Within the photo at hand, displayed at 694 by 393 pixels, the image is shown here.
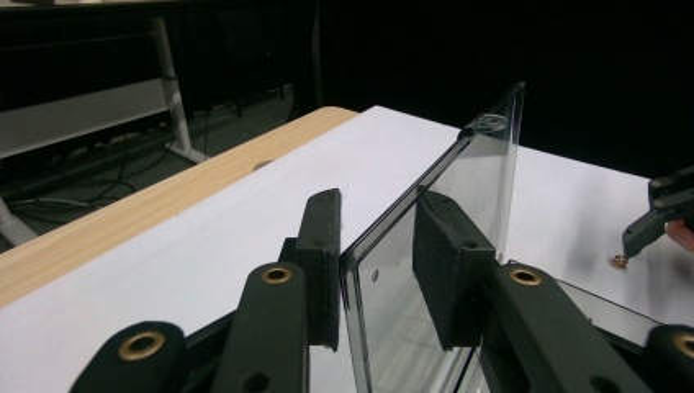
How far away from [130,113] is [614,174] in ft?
5.655

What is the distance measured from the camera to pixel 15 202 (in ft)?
4.671

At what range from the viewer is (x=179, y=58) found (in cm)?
186.4

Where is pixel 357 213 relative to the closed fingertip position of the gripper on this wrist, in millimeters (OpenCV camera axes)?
(1, 10, 255)

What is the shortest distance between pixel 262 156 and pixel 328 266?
0.443 m

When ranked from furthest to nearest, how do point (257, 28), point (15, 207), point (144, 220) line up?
point (257, 28)
point (15, 207)
point (144, 220)

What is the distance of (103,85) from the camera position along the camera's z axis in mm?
1469

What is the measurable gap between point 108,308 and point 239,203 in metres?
0.150

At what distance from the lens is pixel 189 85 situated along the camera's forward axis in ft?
6.480

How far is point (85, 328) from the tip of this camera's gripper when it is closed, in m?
0.245

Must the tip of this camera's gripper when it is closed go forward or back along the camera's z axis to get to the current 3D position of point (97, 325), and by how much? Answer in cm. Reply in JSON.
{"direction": "forward", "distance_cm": 13.3}

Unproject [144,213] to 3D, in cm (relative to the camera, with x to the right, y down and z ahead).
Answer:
(-21.9, 1.8, 38.2)

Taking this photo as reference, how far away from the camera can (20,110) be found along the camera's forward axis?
4.190 feet

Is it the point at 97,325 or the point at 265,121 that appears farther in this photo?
the point at 265,121

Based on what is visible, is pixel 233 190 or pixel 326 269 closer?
pixel 326 269

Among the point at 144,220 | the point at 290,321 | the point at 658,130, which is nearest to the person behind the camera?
the point at 290,321

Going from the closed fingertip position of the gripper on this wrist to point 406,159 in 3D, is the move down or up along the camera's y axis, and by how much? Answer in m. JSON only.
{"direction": "up", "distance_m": 0.056}

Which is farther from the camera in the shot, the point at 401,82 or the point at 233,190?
the point at 401,82

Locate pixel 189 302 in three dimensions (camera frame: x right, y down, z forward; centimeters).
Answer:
(-11.9, 7.9, 26.7)

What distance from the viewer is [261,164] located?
0.478 meters

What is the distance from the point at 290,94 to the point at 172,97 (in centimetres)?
108.1

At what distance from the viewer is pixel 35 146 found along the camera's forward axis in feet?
4.448

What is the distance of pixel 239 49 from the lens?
6.898 ft

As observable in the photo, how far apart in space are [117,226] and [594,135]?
942 millimetres

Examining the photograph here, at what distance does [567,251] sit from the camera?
33.6cm

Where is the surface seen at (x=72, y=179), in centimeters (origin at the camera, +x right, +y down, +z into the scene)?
(-123.0, -7.9, 157.9)

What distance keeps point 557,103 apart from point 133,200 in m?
0.907
